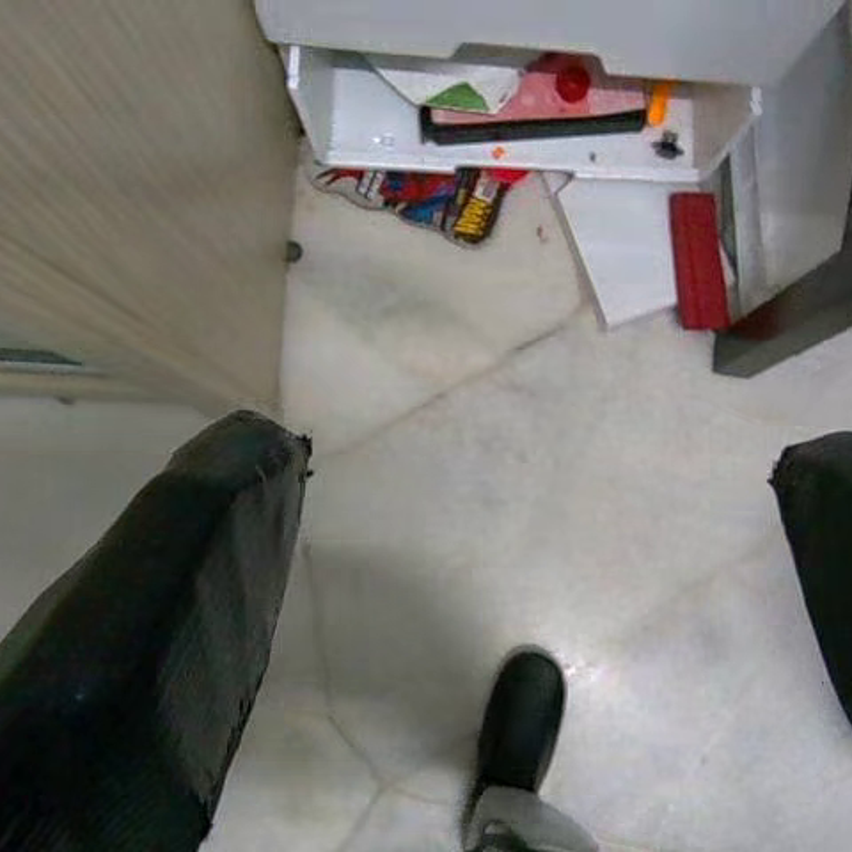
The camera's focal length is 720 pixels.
(1) The white sheet — how long is it? Give it in m. A rough figure will do.
Solution: 0.14 m
(2) Find the distance between the bottom drawer and the camera. Give it in m. A rough figure will do.
Solution: 0.66 m
(3) Measure the width of the white sheet from the image. Give it in m. A rough figure will do.
Solution: 0.09 m
(4) Could you estimate how far the colourful wrapper is from the camera? Give it in m. A rough figure will do.
Solution: 0.70 m
(5) Range to the white sheet? Give it in m. A rough figure will do.
Solution: 0.69 m
